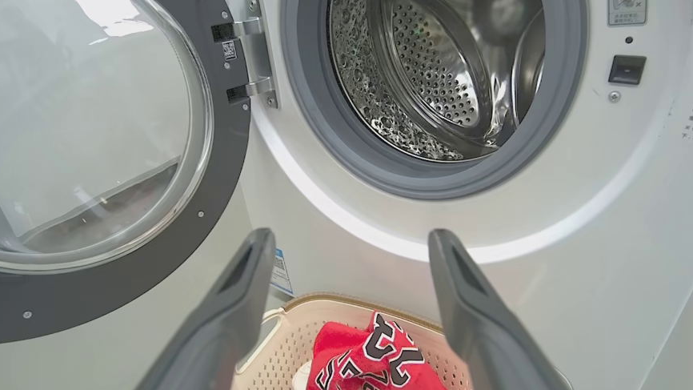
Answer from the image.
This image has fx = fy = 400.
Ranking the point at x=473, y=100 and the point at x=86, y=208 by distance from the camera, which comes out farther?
the point at x=473, y=100
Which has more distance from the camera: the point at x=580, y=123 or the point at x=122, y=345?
the point at x=122, y=345
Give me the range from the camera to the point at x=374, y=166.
18.8 inches
